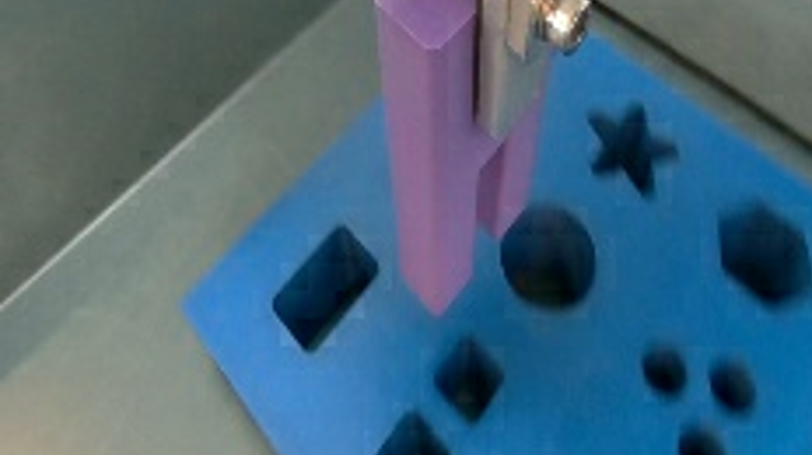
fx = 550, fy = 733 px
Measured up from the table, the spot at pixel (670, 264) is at 4.9 cm.
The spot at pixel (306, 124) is 0.0 cm above the table.
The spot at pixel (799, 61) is 2.7 cm above the table.
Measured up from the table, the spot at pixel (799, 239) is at 4.6 cm.
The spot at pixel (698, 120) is 4.9 cm above the table.
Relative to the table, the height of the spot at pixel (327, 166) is 4.9 cm.
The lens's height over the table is 26.1 cm.
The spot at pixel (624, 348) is 4.8 cm above the table.
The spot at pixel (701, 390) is 4.8 cm above the table.
